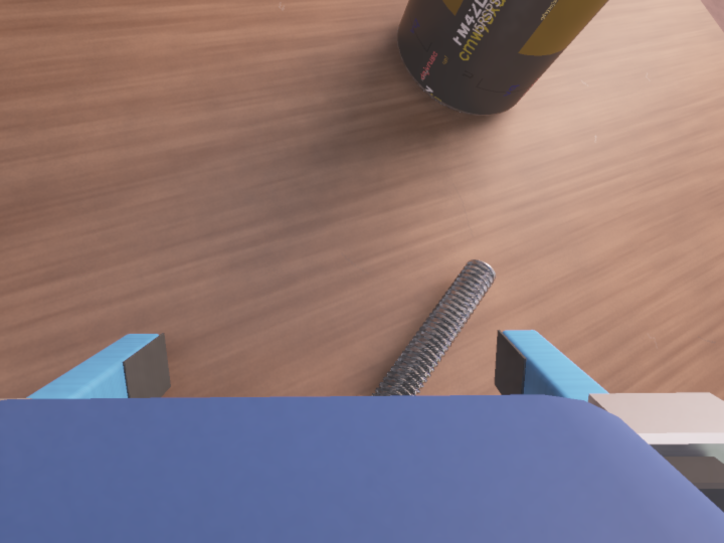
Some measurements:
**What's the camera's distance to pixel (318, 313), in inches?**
5.3 inches

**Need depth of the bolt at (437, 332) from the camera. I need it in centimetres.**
12.9 centimetres

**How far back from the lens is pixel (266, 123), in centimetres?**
15.2 centimetres

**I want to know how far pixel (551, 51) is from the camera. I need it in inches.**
5.8 inches

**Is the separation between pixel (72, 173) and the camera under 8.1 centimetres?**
no

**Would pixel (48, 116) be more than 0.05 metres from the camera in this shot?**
yes

